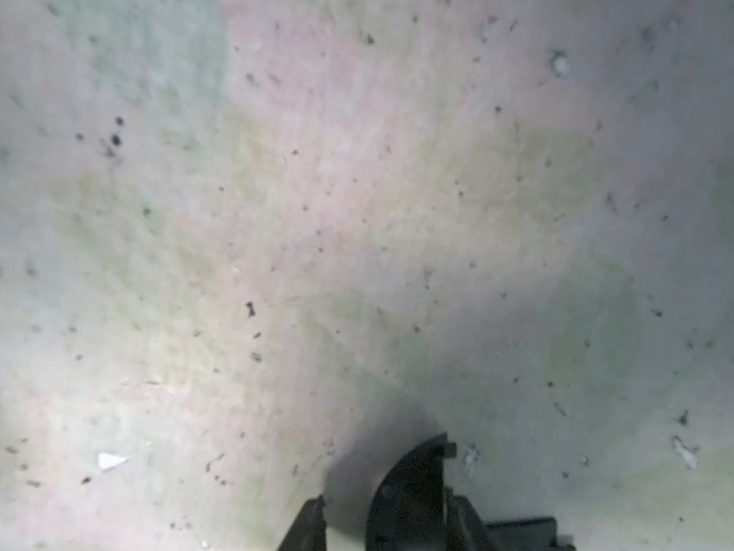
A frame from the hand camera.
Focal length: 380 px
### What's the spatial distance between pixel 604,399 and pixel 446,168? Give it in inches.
That's roughly 3 in.

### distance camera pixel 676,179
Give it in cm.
About 9 cm.

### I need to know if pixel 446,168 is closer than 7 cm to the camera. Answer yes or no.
no

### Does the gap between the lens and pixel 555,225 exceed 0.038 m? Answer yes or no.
yes

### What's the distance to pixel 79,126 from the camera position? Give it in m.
I'd estimate 0.08 m.

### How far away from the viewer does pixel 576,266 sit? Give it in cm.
Looks like 9 cm.

